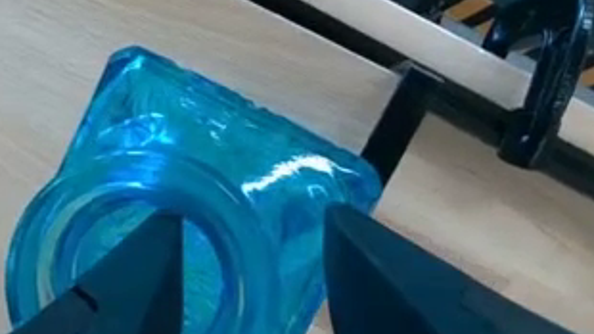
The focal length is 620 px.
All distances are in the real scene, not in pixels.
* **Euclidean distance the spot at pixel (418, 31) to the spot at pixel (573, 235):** 6 in.
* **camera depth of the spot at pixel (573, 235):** 15 in.
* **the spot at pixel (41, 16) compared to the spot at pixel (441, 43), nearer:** The spot at pixel (41, 16).
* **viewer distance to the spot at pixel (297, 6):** 14 in.
